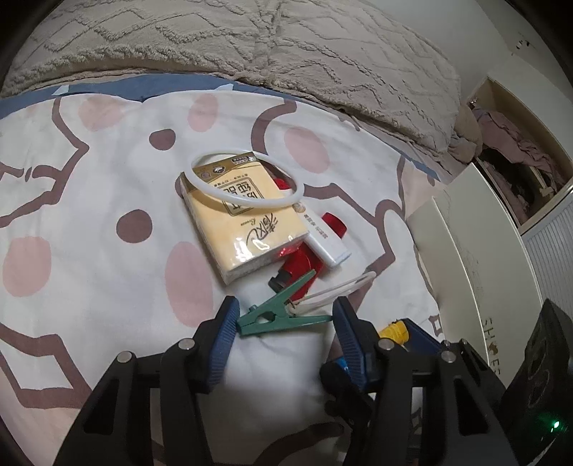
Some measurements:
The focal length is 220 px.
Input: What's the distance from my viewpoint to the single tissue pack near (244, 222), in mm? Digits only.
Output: 115
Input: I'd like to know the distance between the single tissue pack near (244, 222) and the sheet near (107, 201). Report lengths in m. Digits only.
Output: 0.098
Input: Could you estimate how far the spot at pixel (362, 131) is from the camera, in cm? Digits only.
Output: 21.1
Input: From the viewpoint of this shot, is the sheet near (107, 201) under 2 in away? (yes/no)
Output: no
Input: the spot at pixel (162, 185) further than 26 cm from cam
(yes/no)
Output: no
